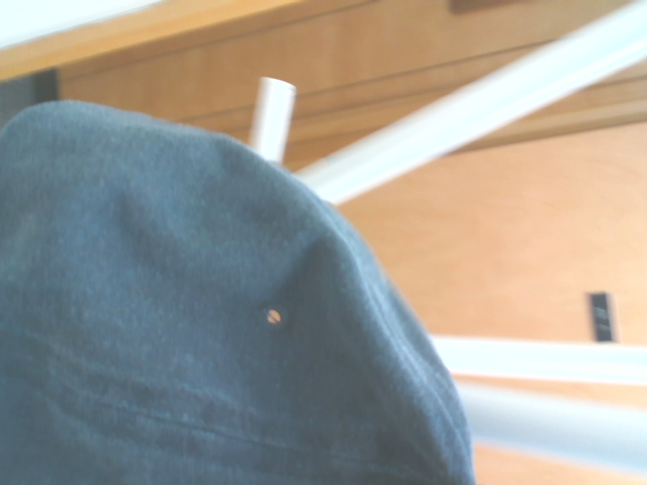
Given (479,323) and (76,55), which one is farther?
(479,323)

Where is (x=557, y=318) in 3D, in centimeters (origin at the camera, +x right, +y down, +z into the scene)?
(54.5, 19.3, 144.7)

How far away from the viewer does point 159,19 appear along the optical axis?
631 mm

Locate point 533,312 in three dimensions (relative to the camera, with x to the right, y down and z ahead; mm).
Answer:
(493, 180, 1460)

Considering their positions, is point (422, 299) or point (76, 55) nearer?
point (76, 55)

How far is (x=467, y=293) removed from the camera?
1492mm

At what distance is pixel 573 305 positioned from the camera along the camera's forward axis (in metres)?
1.428

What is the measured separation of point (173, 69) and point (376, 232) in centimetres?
81.9

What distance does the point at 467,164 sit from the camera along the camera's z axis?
1.408 m

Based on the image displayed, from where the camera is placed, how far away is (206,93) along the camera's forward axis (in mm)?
1763

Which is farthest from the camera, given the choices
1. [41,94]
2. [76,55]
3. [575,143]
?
[41,94]

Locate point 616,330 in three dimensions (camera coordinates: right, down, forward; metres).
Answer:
(0.661, 0.214, 1.405)

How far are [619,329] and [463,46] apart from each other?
72.9 centimetres

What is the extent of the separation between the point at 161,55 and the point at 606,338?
144.1cm

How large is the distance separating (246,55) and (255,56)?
0.033m

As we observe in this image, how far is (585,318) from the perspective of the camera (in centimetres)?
142.5

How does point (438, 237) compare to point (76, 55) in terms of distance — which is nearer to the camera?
point (76, 55)

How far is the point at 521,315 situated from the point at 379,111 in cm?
59.3

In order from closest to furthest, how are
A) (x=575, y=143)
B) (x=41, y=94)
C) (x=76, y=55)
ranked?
(x=76, y=55), (x=575, y=143), (x=41, y=94)

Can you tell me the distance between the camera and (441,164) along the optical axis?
1426mm

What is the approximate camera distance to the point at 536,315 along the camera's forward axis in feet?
4.788

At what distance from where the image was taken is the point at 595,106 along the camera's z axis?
4.279 feet

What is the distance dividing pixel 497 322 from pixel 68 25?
1161 millimetres
